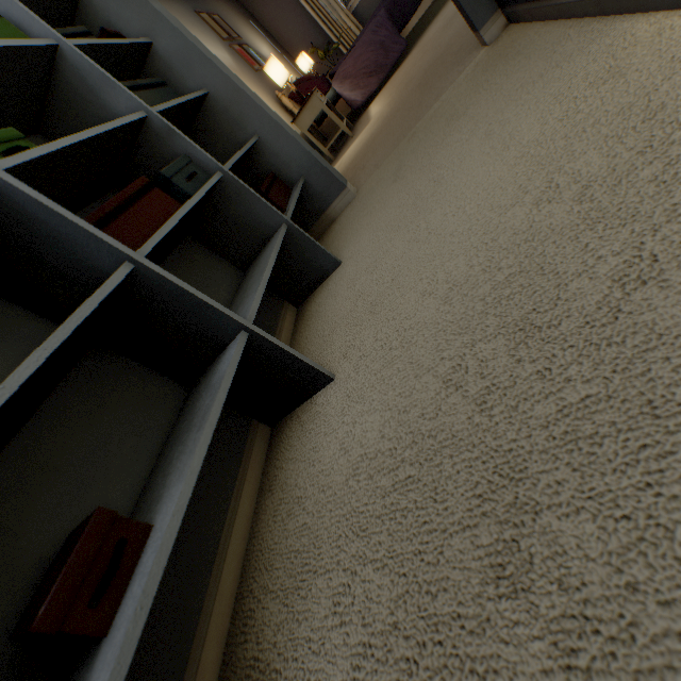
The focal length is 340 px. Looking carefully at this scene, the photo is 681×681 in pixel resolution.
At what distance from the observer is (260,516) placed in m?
0.97

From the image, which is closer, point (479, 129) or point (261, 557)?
point (261, 557)

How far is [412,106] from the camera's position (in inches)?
84.0

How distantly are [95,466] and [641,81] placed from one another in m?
1.47

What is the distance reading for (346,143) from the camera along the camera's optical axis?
3561 mm

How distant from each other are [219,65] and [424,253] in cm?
154

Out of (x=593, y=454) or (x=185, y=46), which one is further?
(x=185, y=46)

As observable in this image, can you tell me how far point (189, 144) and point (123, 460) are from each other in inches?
44.0

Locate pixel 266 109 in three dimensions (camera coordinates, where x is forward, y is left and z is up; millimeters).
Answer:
(1807, 392, 1228)

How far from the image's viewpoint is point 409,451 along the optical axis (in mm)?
664

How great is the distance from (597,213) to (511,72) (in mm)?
975

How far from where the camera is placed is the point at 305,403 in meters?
1.12

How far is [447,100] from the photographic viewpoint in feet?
5.40

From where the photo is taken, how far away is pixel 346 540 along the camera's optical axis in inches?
26.4

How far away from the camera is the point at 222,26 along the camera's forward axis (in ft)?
13.3

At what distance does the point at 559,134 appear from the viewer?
0.82m

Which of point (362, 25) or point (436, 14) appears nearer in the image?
point (436, 14)

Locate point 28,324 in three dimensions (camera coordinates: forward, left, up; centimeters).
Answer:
(89, 82, 4)

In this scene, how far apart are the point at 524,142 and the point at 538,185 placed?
239 millimetres

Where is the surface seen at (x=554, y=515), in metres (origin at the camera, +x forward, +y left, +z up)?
(0.42, -0.27, -0.22)

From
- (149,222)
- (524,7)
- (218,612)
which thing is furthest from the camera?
(524,7)

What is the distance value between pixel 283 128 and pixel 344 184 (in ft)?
1.42

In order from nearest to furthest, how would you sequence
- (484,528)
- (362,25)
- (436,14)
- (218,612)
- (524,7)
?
(484,528)
(218,612)
(524,7)
(436,14)
(362,25)
